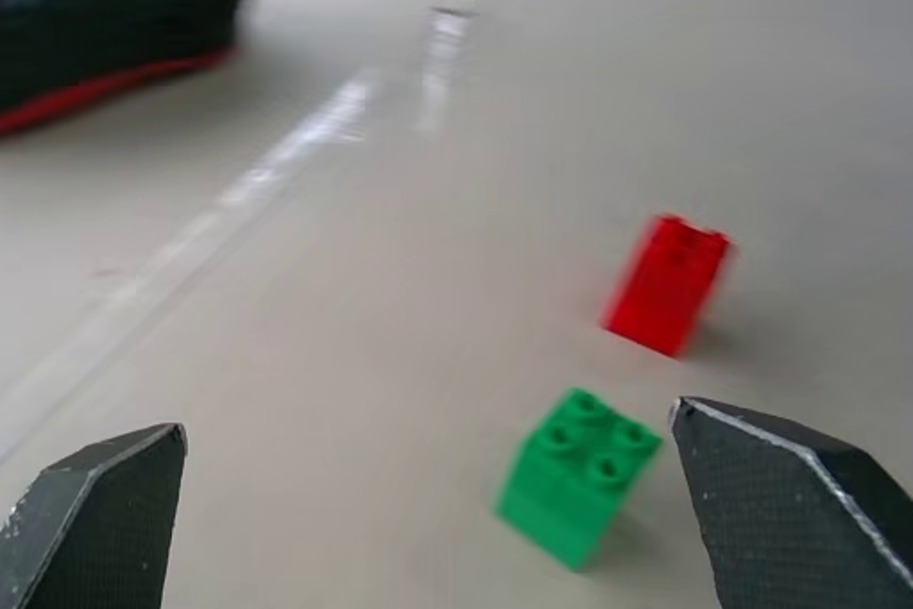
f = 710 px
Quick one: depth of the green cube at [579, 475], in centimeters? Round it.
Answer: 19 cm.
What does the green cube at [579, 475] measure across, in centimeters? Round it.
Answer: 3 cm.
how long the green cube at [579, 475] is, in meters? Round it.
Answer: 0.05 m.
